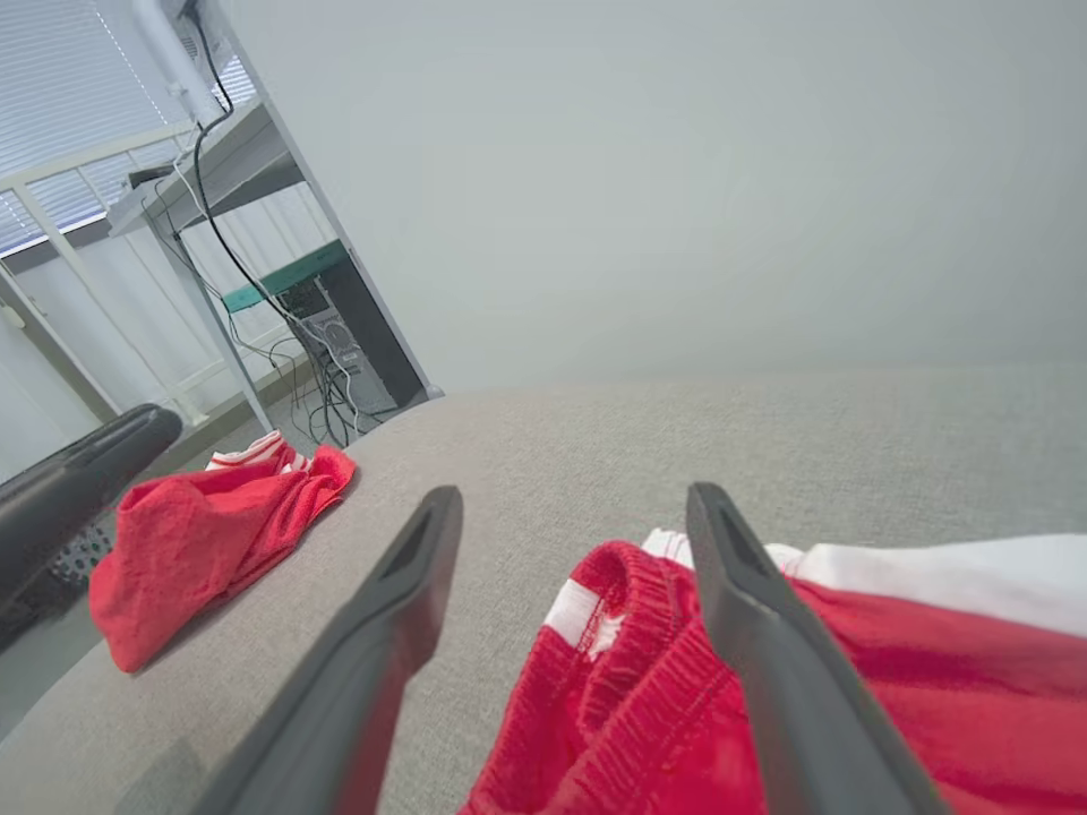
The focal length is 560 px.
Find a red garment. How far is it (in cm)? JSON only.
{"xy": [212, 524], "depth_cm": 34.1}
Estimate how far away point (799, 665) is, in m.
0.067
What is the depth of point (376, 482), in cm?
43.1
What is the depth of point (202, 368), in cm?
230.8
